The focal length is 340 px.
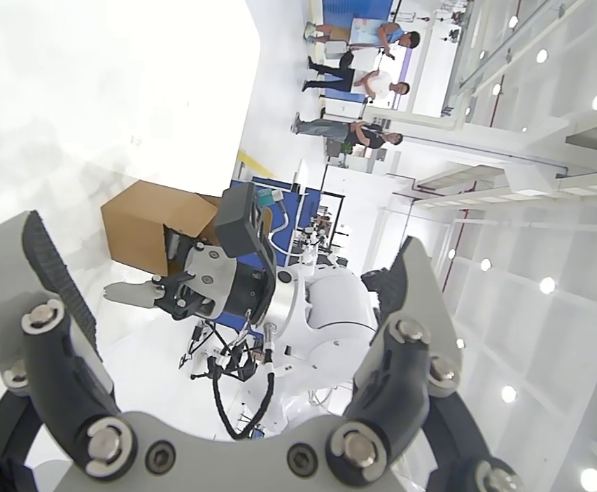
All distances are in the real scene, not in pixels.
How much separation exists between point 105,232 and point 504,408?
6550 millimetres

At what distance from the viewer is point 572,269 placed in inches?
201.12

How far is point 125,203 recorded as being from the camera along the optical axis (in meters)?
0.346

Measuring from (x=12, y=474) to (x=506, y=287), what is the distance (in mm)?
6860

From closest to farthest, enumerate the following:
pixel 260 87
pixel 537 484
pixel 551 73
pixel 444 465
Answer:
pixel 444 465, pixel 260 87, pixel 537 484, pixel 551 73

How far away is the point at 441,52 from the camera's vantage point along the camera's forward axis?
247.93 inches

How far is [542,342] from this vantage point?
17.185ft

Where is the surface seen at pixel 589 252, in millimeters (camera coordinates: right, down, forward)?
(3750, 82, 4911)

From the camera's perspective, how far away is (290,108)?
15.216 ft

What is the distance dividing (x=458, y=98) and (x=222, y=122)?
6574 millimetres

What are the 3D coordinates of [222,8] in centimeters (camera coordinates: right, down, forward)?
(-11.5, -38.0, 49.3)

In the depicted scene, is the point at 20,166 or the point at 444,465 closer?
the point at 444,465

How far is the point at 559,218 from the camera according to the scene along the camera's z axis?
546.0cm

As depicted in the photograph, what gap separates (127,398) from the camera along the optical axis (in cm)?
204.3

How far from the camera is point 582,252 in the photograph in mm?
4997

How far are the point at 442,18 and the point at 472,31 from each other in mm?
625

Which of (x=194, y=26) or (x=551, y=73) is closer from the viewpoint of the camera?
(x=194, y=26)

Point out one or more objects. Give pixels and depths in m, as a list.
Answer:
- carton (142,233): 0.343 m
